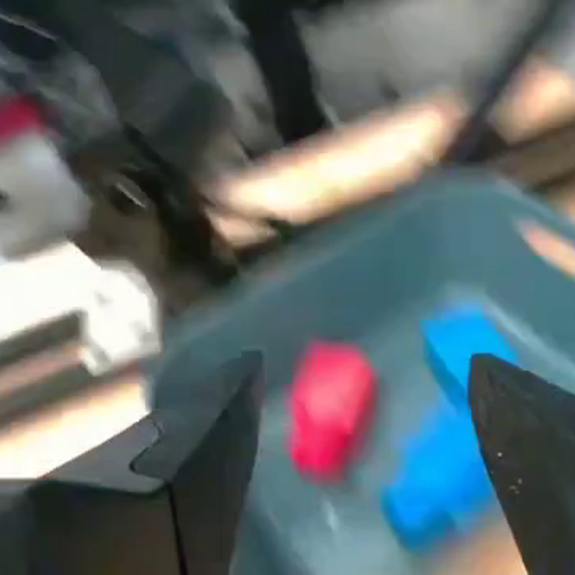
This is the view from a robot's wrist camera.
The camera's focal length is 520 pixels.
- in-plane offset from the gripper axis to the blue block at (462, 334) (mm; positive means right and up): [58, -51]
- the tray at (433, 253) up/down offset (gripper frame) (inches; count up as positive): -0.9
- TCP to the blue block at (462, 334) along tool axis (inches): 5.3
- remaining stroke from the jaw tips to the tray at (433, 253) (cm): 18.7
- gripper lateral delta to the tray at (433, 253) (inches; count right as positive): 2.1
